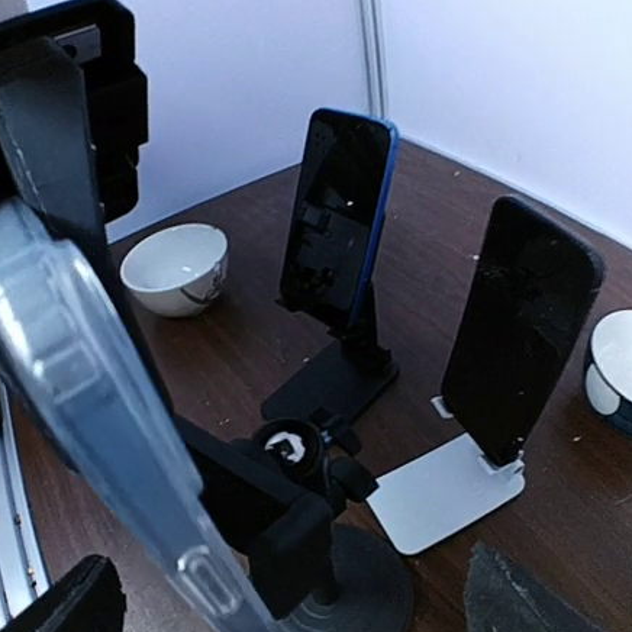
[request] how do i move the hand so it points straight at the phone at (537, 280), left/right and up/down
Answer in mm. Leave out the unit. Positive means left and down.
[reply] [-119, -19]
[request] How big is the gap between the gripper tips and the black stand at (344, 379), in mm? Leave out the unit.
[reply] 338
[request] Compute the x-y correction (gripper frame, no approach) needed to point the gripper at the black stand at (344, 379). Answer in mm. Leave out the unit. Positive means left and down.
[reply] [-49, 130]
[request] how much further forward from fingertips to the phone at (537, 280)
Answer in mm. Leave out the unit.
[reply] 143
